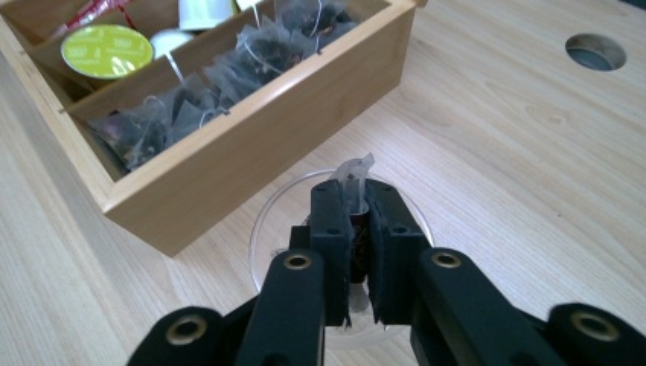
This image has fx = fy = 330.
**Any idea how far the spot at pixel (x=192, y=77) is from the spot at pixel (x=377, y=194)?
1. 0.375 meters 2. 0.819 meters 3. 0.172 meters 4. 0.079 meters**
3

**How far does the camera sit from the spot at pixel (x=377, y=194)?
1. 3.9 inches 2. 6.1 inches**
1

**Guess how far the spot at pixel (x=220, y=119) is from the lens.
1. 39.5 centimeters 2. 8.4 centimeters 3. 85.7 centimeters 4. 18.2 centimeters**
4

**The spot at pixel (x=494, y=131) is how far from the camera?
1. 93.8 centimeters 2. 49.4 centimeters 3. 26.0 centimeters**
3

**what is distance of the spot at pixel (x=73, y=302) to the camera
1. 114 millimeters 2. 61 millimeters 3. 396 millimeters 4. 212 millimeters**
4

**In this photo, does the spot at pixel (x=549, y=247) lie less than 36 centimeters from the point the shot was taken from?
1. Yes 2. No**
1

